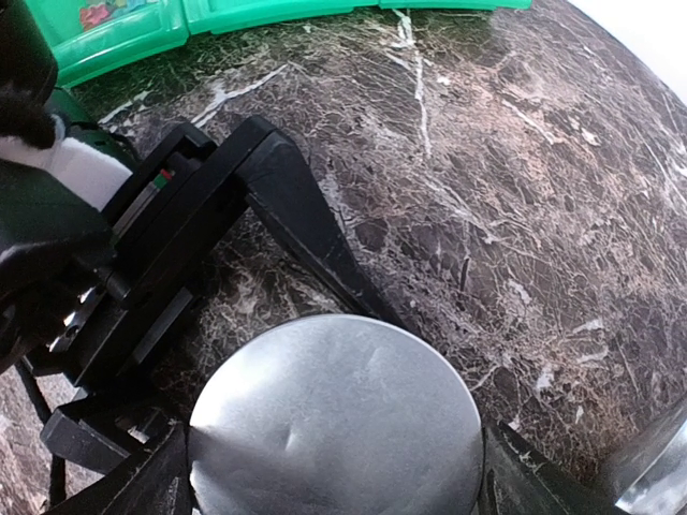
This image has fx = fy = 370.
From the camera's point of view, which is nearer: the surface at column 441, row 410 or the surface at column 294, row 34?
The surface at column 441, row 410.
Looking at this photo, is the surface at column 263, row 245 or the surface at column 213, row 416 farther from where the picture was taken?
The surface at column 263, row 245.
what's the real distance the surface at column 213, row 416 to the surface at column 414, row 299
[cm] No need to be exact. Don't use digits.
Eleven centimetres.
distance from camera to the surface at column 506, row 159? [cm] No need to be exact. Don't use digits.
Nineteen centimetres.
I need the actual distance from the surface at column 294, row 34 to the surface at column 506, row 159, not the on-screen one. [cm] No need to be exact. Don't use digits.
Sixteen centimetres.
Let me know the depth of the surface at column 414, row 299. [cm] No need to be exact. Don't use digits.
Seventeen centimetres.
